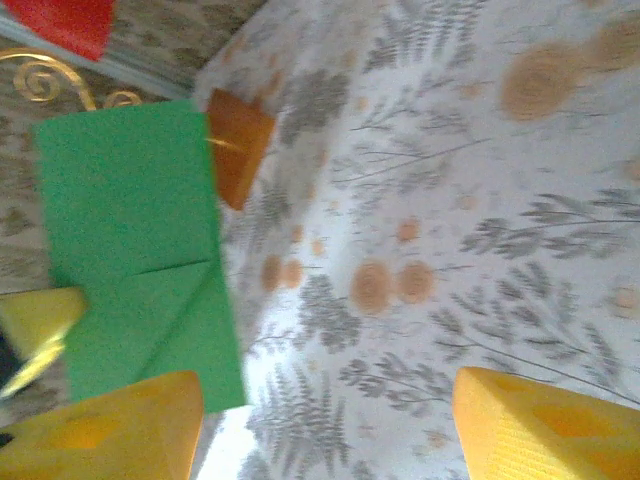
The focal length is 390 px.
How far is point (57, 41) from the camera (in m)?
0.44
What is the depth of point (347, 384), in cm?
30.3
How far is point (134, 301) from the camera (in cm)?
22.4
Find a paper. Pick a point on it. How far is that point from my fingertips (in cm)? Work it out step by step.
Where the fingertips would meet: at (327, 388), depth: about 9.3 cm
Paper: at (132, 210), depth: about 22.7 cm
Forward = object depth - fingertip depth = 22.7 - 9.3 = 13.4 cm
Right of the fingertips: about -11.2 cm
Down from the fingertips: about -5.3 cm
Total distance = sqrt(forward^2 + right^2 + down^2) = sqrt(13.4^2 + (-11.2)^2 + (-5.3)^2) = 18.3 cm
